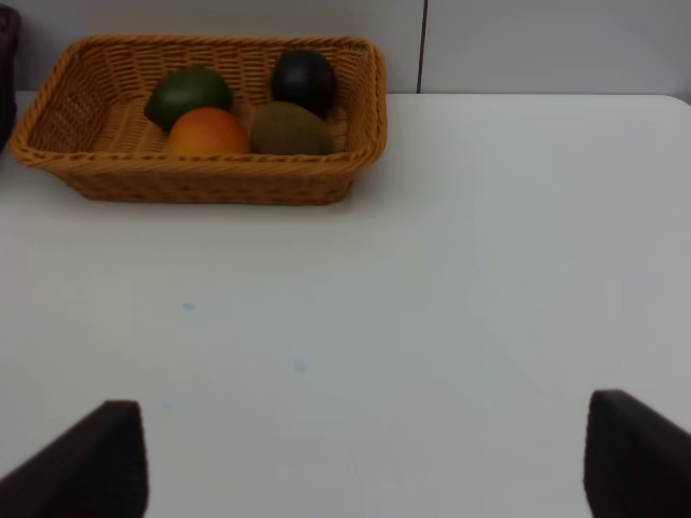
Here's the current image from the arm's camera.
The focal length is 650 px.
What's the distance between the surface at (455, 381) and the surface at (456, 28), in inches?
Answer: 13.0 inches
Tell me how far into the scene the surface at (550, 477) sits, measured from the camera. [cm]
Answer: 34.9 centimeters
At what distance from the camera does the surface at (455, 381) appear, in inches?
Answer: 15.4 inches
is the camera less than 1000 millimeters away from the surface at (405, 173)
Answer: Yes
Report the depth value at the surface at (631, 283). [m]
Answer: 0.445 meters
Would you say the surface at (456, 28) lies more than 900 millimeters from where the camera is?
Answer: No
